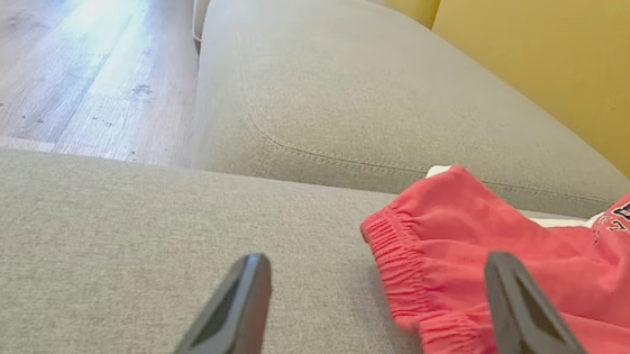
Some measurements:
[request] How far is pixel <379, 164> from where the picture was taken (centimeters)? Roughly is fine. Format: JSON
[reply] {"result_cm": 57}
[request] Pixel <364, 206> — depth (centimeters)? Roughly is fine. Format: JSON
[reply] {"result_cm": 37}
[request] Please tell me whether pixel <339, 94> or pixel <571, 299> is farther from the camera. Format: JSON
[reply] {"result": "pixel <339, 94>"}
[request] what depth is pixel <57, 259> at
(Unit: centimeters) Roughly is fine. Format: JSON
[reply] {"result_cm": 24}
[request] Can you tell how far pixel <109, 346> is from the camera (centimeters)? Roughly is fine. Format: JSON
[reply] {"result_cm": 20}
